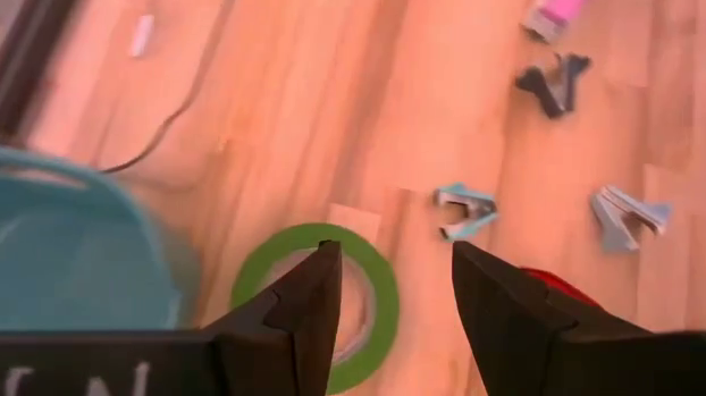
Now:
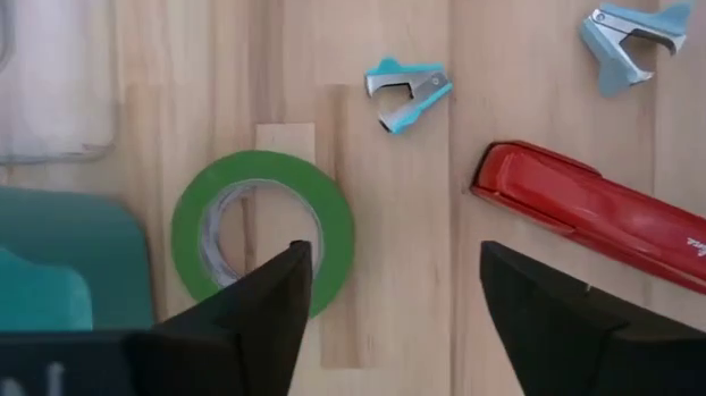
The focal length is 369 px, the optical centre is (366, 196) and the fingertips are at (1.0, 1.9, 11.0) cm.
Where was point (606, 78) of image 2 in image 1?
[608, 241]
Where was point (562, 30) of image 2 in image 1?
[578, 198]
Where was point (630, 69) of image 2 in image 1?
[629, 239]
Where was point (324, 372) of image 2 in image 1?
out of view
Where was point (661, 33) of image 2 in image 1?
[649, 219]
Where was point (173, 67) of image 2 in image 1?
[272, 137]
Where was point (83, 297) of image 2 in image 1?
[166, 305]
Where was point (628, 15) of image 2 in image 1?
[627, 199]
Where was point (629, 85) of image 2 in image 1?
[626, 250]
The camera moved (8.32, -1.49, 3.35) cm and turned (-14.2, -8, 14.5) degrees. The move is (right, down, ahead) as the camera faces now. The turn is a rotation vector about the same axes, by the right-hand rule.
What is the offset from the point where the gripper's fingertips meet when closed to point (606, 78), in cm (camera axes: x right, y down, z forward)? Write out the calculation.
Same point in image 1: (608, 241)
Lens distortion: small
Corrected for the turn = (608, 241) rotated by (14.2, 8, -14.5) degrees = (688, 72)
Parallax in x = 688 - 606 = 82 px
Pixels from centre = 688 - 366 = 322 px
Depth = (focal length × move right - pixels from centre × move ahead) / parallax = (369 × 8.32 - 322 × 3.35) / 82 = (3070.08 - 1078.7) / 82 = 1991.38 / 82 = 24.3 cm
Right of the camera ≈ 16.0 cm
Down from the camera ≈ -7.9 cm
Offset = (right, down, depth) - fingertips = (16.0, -7.9, 24.3) - (1.0, 1.9, 11.0) = (15.0, -9.8, 13.3) cm
Between the fingers? no
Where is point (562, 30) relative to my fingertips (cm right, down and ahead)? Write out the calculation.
Same point in image 1: (578, 198)
Lens distortion: small
Corrected for the turn = (578, 198) rotated by (14.2, 8, -14.5) degrees = (646, 31)
Parallax in x = 646 - 562 = 84 px
Pixels from centre = 646 - 366 = 280 px
Depth = (focal length × move right - pixels from centre × move ahead) / parallax = (369 × 8.32 - 280 × 3.35) / 84 = (3070.08 - 938) / 84 = 2132.08 / 84 = 25.4 cm
Right of the camera ≈ 13.7 cm
Down from the camera ≈ -11.6 cm
Offset = (right, down, depth) - fingertips = (13.7, -11.6, 25.4) - (1.0, 1.9, 11.0) = (12.7, -13.5, 14.4) cm
Between the fingers? no
